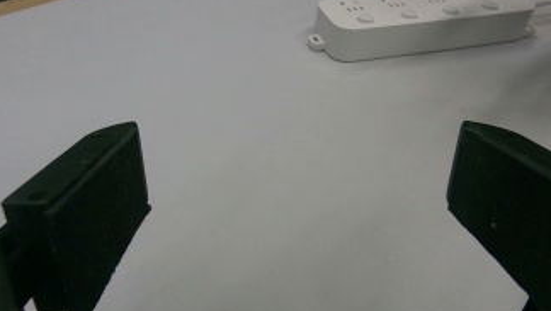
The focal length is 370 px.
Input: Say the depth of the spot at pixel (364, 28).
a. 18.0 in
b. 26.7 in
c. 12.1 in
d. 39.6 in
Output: c
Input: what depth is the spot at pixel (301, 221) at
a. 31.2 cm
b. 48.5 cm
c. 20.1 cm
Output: c
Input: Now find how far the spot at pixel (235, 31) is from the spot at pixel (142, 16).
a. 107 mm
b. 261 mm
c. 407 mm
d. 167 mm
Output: a
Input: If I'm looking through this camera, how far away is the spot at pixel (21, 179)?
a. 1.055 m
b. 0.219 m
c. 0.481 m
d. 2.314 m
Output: b
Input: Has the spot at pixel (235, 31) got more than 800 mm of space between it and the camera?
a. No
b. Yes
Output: a
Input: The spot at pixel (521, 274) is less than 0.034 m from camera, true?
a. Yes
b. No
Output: b
